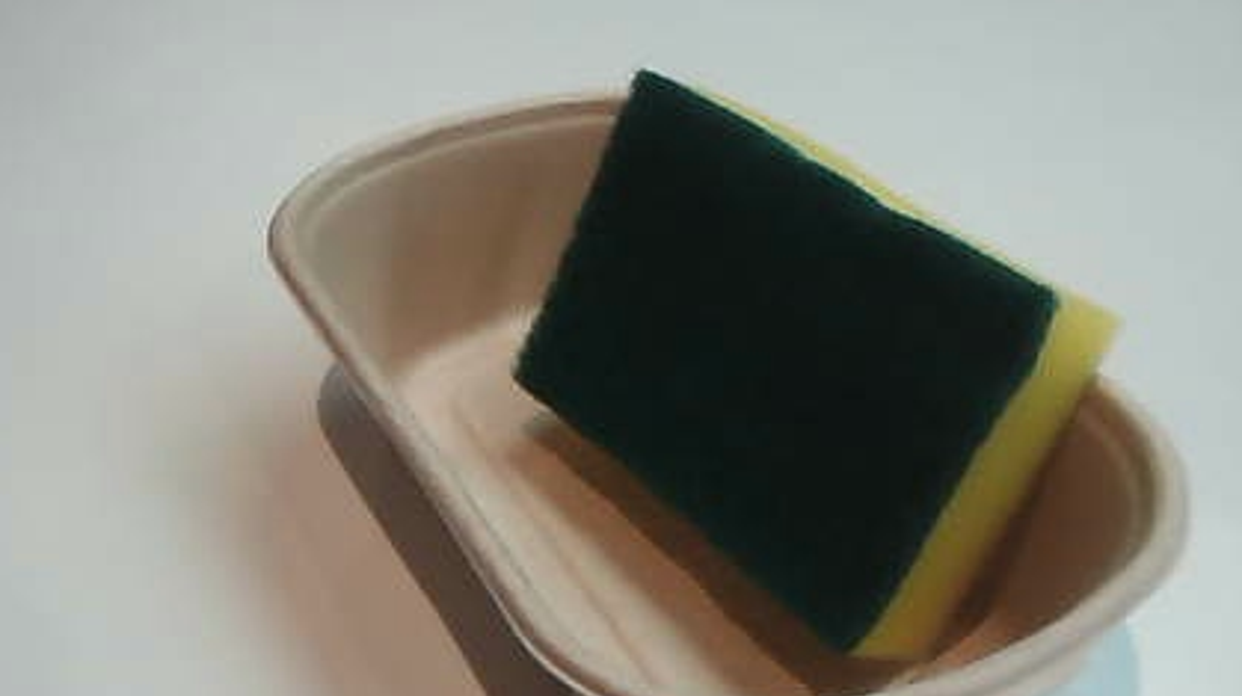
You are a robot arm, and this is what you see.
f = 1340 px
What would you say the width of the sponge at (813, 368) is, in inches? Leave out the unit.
2.7
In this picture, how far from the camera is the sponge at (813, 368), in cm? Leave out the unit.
23.8
